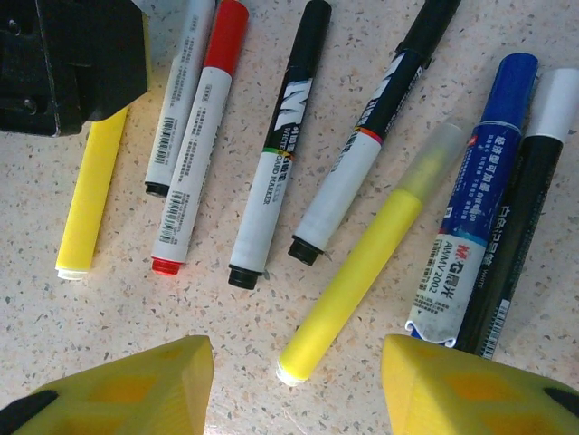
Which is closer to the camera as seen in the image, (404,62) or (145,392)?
(145,392)

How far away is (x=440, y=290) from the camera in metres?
0.140

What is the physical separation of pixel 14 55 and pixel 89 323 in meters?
0.137

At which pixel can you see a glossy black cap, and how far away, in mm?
(314,28), 174 mm

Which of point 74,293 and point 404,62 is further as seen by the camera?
point 74,293

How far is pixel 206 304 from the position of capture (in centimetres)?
17.9

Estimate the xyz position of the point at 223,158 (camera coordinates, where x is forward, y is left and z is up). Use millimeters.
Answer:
(188, 36, 33)

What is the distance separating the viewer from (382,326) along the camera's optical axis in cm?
16.0

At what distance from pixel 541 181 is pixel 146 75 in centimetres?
18.5

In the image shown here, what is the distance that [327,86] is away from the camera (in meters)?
0.181

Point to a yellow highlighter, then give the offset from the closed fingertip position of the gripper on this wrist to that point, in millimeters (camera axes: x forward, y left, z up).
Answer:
(354, 282), offset (61, -26, 8)

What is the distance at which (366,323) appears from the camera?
16.1 cm

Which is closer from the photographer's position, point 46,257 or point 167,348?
point 167,348

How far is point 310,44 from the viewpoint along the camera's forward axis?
0.566 feet

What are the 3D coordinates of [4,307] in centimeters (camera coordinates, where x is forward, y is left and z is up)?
(20.4, 16.6, -5.0)

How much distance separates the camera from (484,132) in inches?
5.76

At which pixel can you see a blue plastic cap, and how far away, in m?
(512, 87), 0.148 m

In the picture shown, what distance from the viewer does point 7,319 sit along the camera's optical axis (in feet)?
0.663

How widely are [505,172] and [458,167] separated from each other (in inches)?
0.86

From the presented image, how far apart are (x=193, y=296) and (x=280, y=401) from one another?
0.216ft

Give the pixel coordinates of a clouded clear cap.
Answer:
(440, 149)

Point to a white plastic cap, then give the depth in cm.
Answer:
(553,104), 14.5 cm
